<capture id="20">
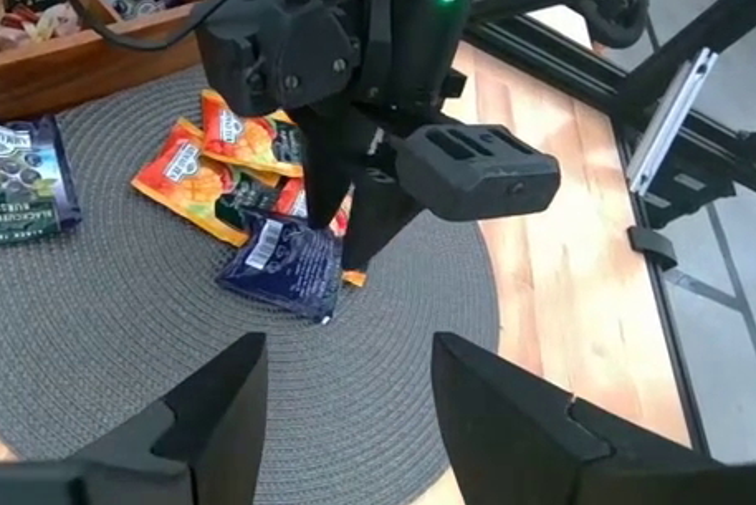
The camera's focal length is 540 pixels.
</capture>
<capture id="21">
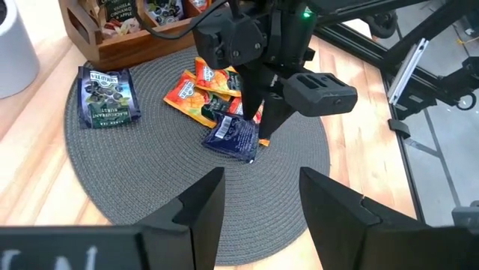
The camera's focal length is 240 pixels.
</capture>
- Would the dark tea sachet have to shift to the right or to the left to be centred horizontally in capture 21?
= right
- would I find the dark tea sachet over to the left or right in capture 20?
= left
